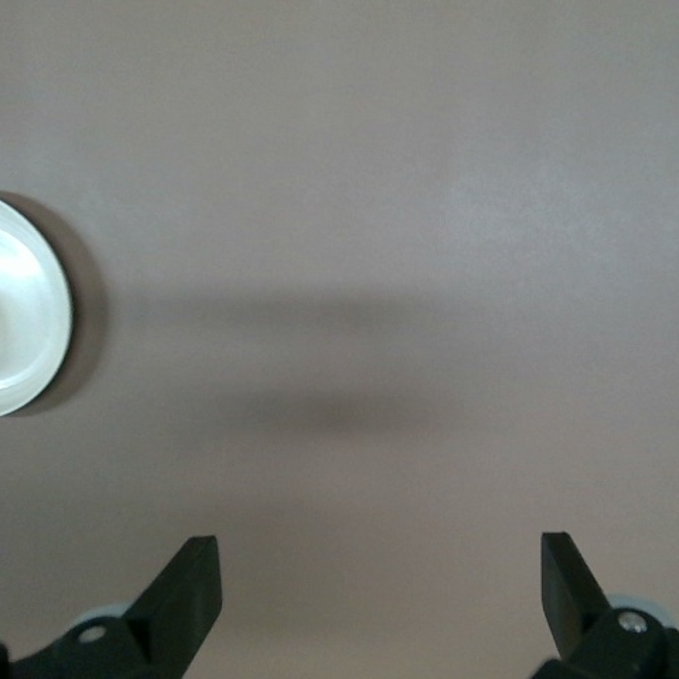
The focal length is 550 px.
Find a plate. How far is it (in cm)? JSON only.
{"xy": [16, 300], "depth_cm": 46.6}
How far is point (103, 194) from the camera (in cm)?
45.8
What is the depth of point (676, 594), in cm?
48.3
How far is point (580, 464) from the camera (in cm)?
47.1
